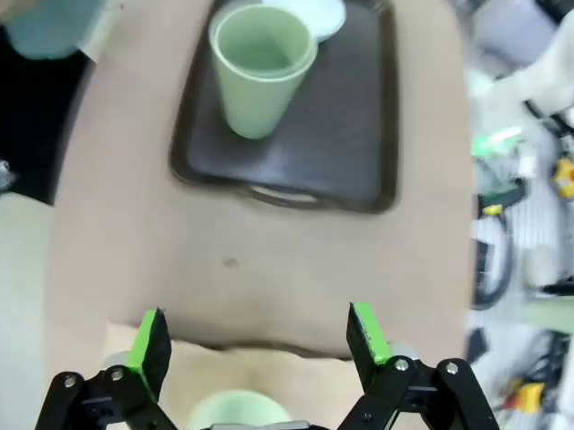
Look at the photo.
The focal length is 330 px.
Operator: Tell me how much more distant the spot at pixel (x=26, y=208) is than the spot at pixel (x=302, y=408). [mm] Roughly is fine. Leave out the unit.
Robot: 727
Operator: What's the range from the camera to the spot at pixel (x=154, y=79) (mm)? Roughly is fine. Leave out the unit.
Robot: 398
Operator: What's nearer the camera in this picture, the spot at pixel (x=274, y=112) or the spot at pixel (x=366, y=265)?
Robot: spot at pixel (x=274, y=112)
